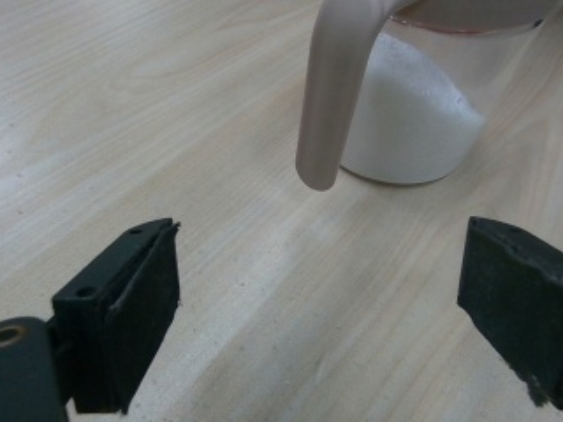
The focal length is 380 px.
the depth at the spot at pixel (440,67)?
a. 5.2 in b. 3.0 in c. 1.7 in
a.
the depth at the spot at pixel (431,224)?
a. 6.5 in b. 12.5 in
a.
the depth at the spot at pixel (190,213)?
a. 6.5 in b. 13.1 in c. 4.6 in d. 9.3 in
a.
the depth at the spot at pixel (155,138)?
a. 13.6 in b. 7.6 in
b.
the depth at the spot at pixel (233,317)?
a. 5.5 in b. 3.3 in c. 9.2 in d. 2.0 in
a.
the depth at the jar at (435,106)?
a. 5.7 in b. 10.3 in
a.
